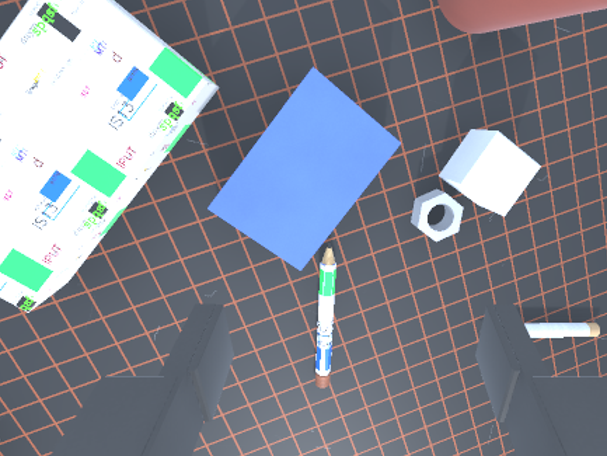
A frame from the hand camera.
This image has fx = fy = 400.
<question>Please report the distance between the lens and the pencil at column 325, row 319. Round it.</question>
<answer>24 cm</answer>
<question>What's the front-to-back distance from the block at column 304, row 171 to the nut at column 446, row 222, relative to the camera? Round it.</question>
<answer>4 cm</answer>
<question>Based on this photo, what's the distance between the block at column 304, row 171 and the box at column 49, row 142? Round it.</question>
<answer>11 cm</answer>
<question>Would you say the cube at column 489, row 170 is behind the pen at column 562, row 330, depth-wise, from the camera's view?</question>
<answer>no</answer>
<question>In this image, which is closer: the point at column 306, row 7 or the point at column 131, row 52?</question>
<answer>the point at column 131, row 52</answer>
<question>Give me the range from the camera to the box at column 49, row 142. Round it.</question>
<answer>18 cm</answer>
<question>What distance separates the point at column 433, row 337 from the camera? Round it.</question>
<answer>26 cm</answer>
